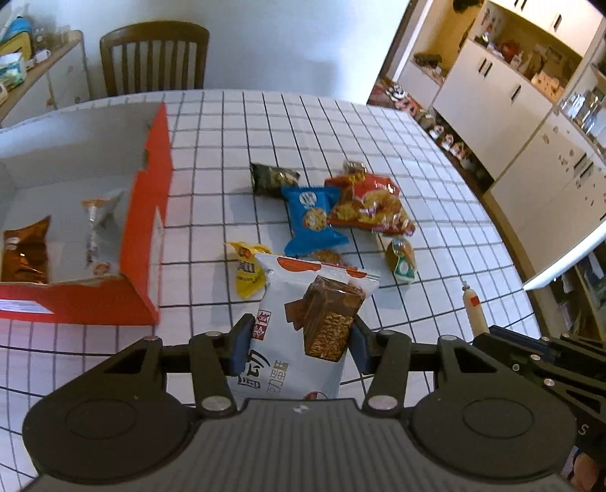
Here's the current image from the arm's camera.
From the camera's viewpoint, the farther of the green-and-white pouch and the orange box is the green-and-white pouch.
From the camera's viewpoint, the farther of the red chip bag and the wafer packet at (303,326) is the red chip bag.
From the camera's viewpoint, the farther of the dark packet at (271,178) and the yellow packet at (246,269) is the dark packet.
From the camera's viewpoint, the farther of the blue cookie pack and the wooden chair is the wooden chair.
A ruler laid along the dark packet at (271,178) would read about 55 millimetres.
